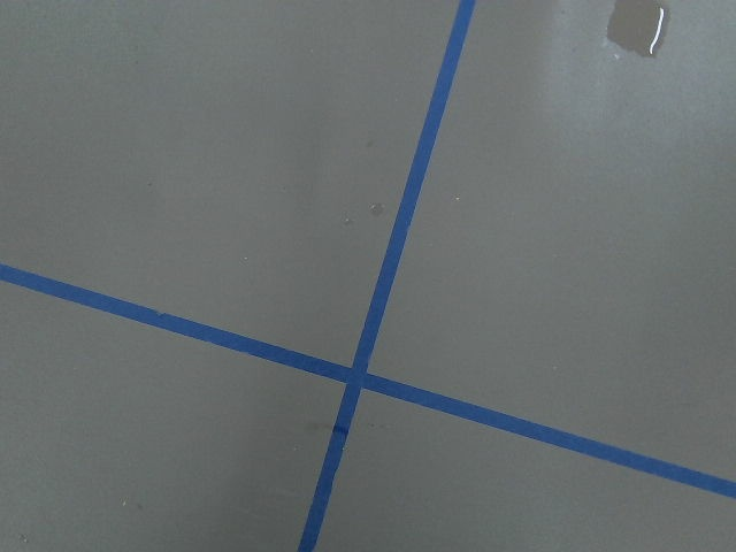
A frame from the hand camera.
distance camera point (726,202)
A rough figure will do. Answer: 0.35 meters
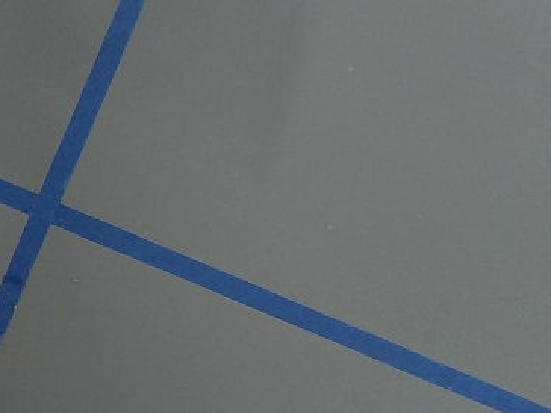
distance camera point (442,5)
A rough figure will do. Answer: 0.33 meters
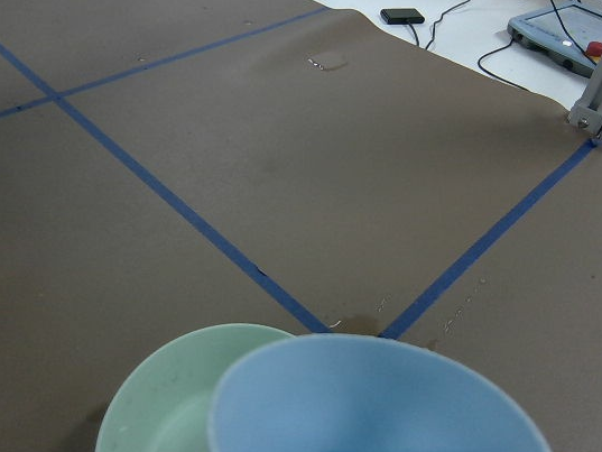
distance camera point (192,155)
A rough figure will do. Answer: 0.46 meters
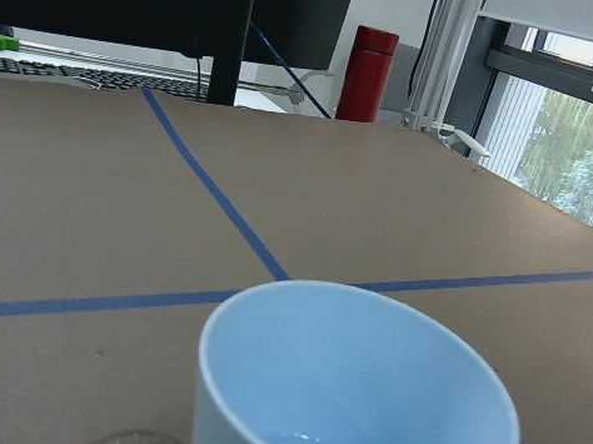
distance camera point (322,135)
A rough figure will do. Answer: 0.67 meters
